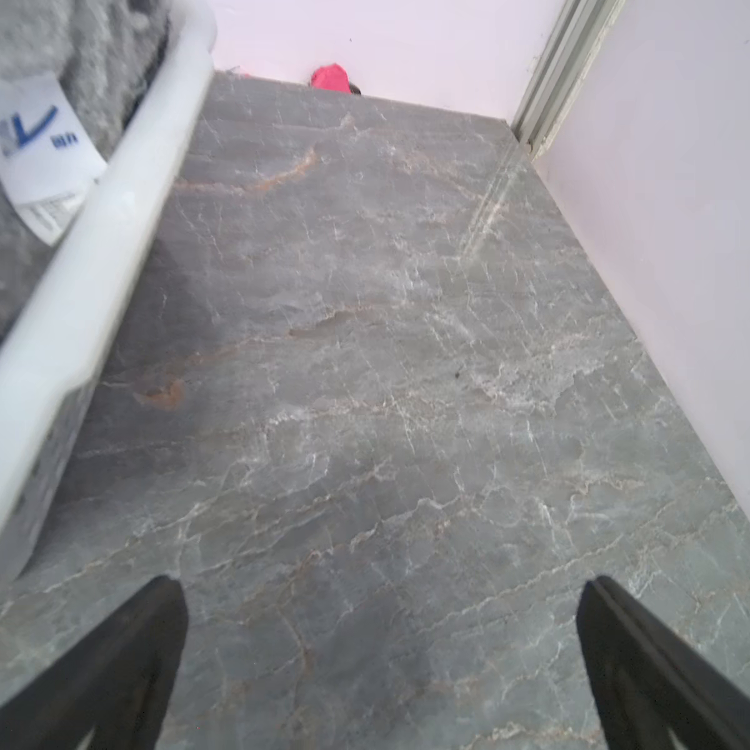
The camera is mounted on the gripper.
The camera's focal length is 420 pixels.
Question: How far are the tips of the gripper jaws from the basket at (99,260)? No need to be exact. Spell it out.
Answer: ten centimetres

